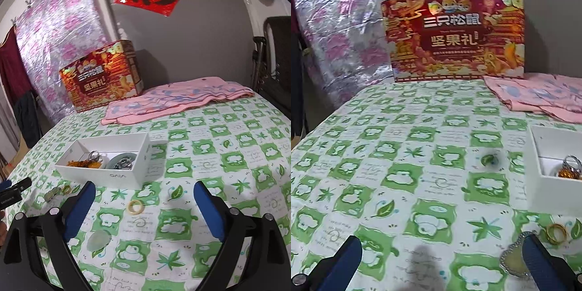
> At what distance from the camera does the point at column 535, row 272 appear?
7.9 centimeters
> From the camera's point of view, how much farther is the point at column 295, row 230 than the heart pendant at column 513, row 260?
4.0 centimeters
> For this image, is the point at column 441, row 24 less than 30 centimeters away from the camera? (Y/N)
N
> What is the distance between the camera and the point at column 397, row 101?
45.0 centimeters
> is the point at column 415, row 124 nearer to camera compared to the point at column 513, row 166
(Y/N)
N
